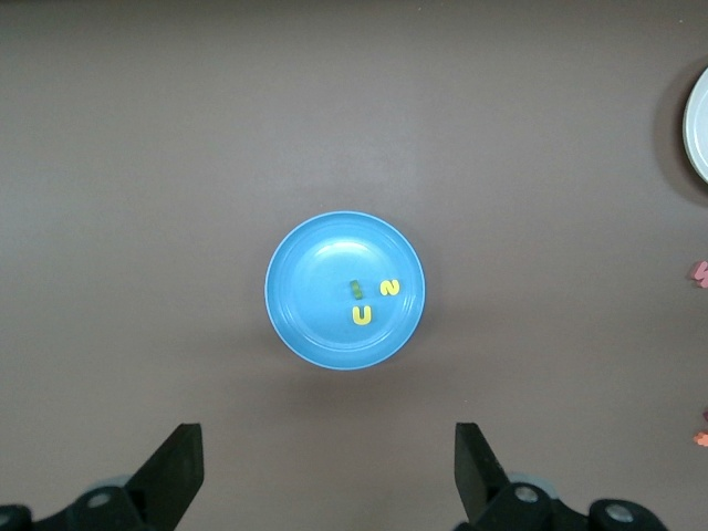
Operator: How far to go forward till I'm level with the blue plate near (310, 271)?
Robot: 38 cm
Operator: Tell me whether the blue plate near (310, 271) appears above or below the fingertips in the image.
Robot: Above
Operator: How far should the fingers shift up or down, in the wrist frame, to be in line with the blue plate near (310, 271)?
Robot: Up 3 cm
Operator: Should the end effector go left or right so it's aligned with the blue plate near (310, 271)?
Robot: Left
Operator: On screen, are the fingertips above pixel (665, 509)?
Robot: Yes
